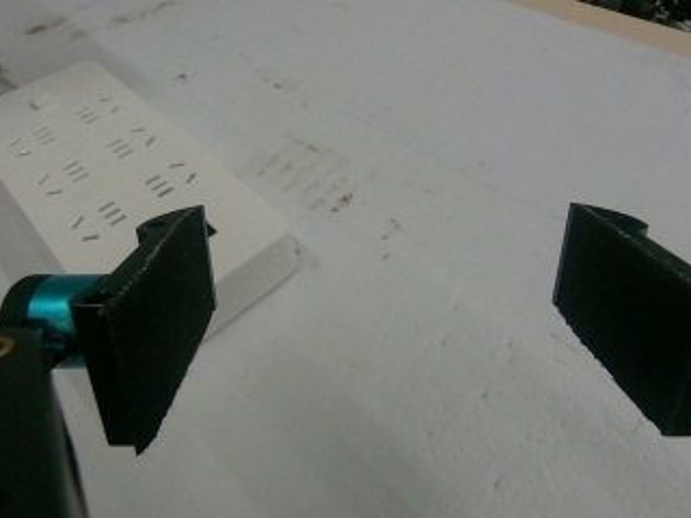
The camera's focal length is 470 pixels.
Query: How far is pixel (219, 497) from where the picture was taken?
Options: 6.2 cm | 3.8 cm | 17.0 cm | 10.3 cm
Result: 17.0 cm
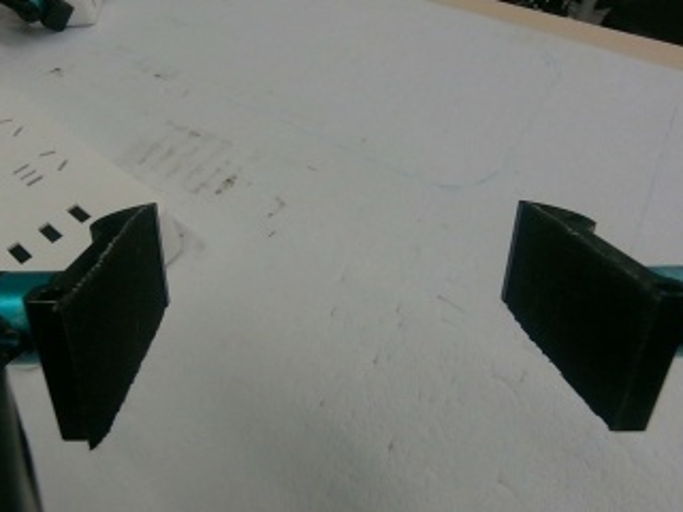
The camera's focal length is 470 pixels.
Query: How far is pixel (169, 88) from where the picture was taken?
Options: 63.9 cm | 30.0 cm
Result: 30.0 cm
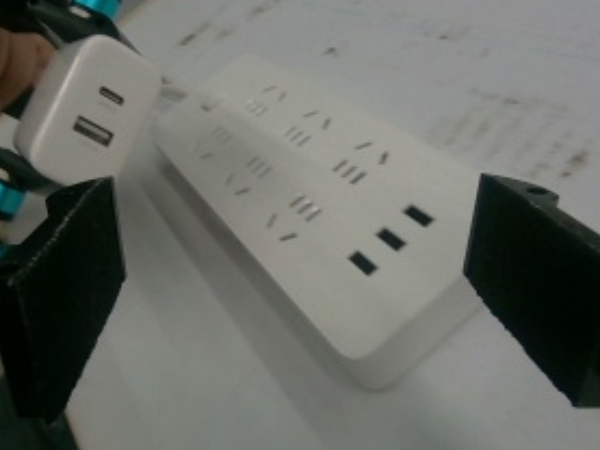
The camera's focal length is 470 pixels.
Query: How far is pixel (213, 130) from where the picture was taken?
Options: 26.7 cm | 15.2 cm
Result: 26.7 cm
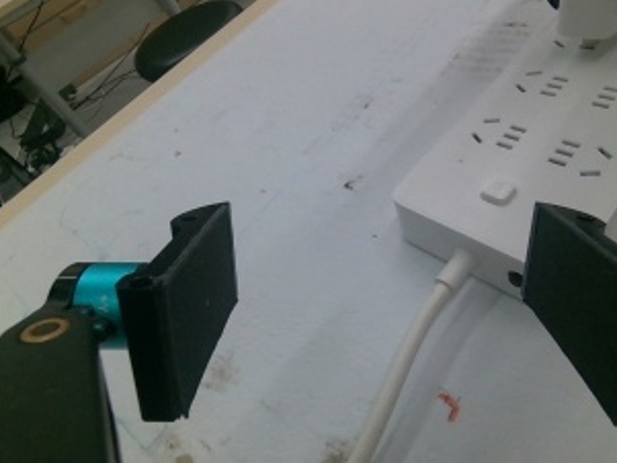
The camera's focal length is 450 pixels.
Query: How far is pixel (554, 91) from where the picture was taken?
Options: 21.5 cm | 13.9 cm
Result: 21.5 cm
